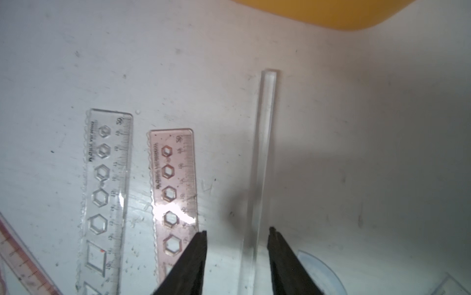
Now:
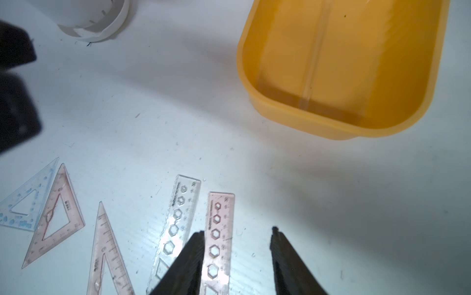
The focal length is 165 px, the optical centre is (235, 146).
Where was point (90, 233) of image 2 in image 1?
out of view
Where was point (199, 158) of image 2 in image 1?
[122, 76]
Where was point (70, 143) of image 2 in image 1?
out of view
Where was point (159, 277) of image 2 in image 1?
[94, 267]
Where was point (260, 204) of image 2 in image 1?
[235, 139]
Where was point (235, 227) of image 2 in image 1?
[199, 180]
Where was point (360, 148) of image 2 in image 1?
[395, 26]
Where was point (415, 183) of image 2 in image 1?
out of view
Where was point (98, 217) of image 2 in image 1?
out of view
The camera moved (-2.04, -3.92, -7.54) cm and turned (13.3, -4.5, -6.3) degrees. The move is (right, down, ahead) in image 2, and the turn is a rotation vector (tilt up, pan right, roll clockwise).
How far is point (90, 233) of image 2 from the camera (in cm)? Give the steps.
Same point in image 1: out of view, so can't triangulate
Depth ~ 19.8 cm
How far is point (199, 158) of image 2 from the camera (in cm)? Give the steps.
Same point in image 1: (122, 76)
Lens distortion: small, but non-square pixels can throw off triangulation
Depth ~ 20.4 cm
